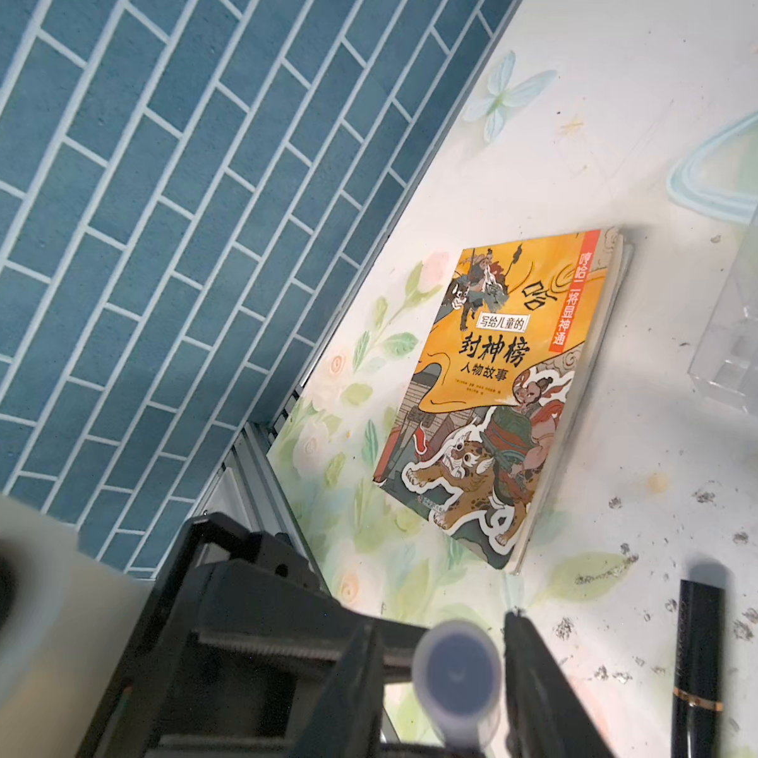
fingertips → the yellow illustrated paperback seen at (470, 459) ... 23.5 centimeters
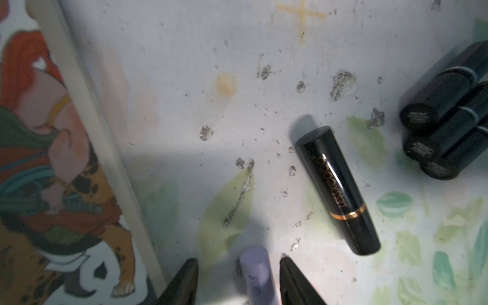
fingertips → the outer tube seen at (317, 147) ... 7.3 centimeters
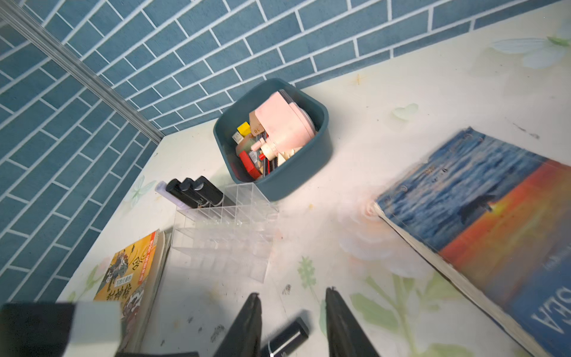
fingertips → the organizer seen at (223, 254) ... 24.3 centimeters
